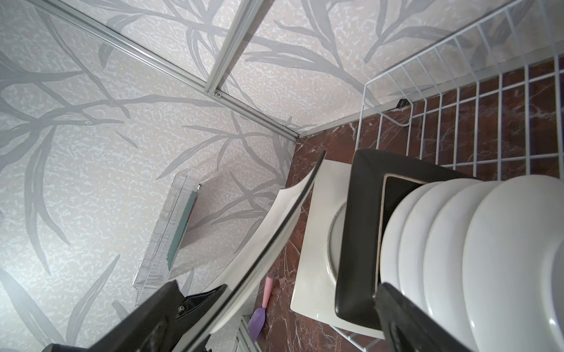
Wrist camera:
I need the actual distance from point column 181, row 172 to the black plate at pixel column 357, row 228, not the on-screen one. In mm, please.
625 millimetres

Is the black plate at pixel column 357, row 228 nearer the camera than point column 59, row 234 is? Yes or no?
Yes

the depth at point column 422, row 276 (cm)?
19 centimetres

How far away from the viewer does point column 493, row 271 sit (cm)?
16 centimetres

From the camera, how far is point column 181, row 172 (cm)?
69 centimetres

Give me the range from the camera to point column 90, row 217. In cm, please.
58 centimetres

